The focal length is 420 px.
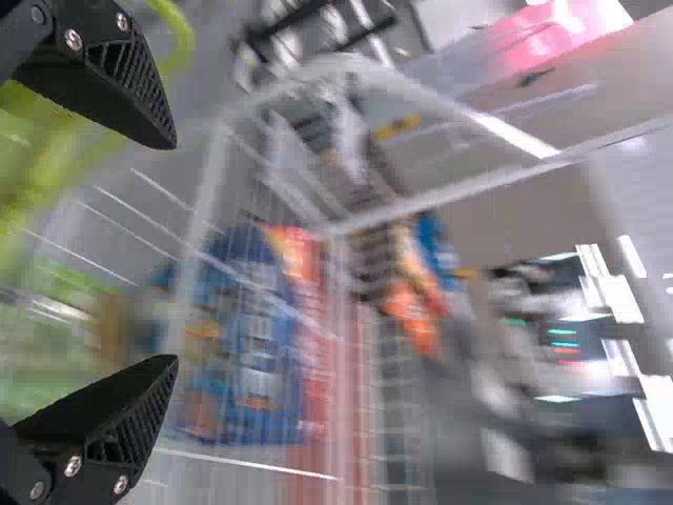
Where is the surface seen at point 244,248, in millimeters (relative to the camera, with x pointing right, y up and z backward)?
(-121, 2, -522)

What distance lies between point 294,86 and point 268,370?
0.311m

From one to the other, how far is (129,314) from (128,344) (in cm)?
3.8

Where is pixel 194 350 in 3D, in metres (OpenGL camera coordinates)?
(-0.170, -0.117, -0.479)

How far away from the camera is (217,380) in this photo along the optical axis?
0.458 metres

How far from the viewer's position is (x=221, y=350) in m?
0.471

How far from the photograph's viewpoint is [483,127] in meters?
0.460

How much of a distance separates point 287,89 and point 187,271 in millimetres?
216

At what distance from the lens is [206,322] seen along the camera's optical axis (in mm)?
491

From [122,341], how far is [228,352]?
0.143 m

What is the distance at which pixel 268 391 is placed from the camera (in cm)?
46.1

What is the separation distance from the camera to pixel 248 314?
490 mm

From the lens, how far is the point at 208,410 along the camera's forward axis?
1.469 feet

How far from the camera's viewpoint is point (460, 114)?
44.9cm

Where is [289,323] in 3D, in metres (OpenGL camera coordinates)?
(-0.063, -0.090, -0.505)

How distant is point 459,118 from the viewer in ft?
1.489
